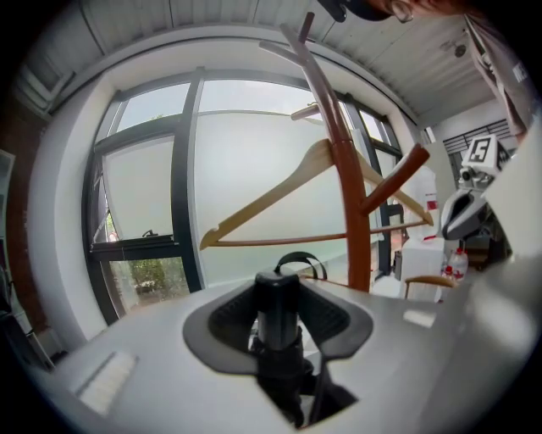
The spot at (251, 264) is at a depth of 80.0 centimetres.
Going straight from the spot at (348, 119) to the spot at (251, 264) covers 185.3 centimetres.
Along the camera's viewing axis, the spot at (252, 222) is 82.0 centimetres out.
Comparing the spot at (291, 247) with the spot at (348, 119), the nearer to the camera is the spot at (291, 247).
The range from the camera to the spot at (314, 121) is 100.1 centimetres.
The straight-line distance between the spot at (314, 121) and the spot at (252, 222) is 107.3 centimetres.
